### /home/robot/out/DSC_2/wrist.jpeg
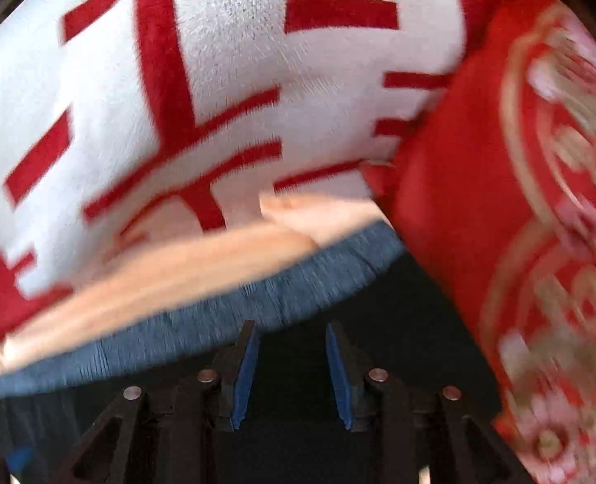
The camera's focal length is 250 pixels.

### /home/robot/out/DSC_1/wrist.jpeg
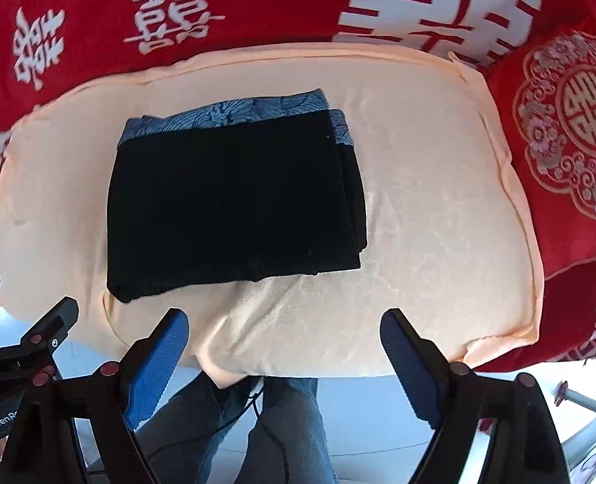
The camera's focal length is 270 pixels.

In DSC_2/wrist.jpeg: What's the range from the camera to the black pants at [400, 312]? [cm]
13.0 cm.
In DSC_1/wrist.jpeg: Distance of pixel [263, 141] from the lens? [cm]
25.2 cm.
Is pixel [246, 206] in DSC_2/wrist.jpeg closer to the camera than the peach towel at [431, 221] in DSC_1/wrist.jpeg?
Yes.
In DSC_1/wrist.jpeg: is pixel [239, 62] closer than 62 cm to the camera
Yes.
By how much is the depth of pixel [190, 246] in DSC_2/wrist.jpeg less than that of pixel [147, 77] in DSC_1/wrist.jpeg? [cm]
20.8 cm.
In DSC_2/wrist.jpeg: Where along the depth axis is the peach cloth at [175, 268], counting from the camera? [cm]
15.5 cm.
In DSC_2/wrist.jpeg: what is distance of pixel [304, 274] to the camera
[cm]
14.7 cm.
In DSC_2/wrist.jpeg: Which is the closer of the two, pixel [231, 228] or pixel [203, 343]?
Pixel [203, 343].
